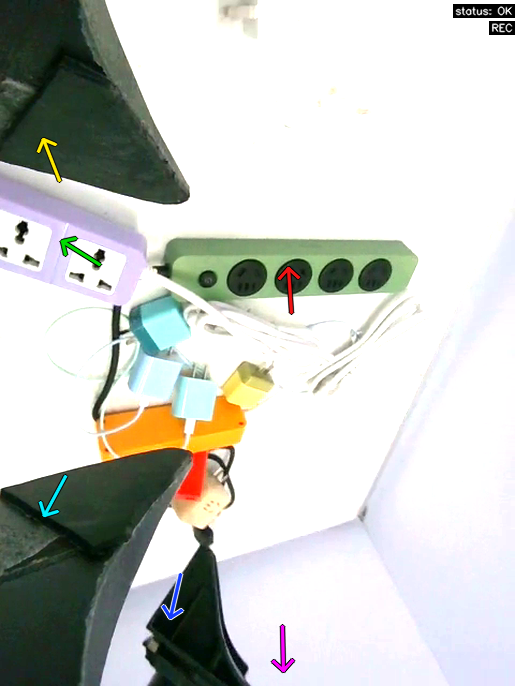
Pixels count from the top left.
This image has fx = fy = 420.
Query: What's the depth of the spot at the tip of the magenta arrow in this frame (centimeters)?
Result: 73.9 cm.
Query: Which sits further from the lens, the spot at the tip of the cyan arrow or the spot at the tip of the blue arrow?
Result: The spot at the tip of the blue arrow.
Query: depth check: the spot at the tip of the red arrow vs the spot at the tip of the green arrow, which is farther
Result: The spot at the tip of the red arrow.
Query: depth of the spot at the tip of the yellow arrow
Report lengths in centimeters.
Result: 9.9 cm.
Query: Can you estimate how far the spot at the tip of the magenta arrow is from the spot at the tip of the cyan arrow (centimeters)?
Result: 84.5 cm.
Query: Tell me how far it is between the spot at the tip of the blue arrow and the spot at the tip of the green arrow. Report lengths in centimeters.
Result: 31.9 cm.
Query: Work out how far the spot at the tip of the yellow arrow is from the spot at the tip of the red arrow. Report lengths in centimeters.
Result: 28.2 cm.
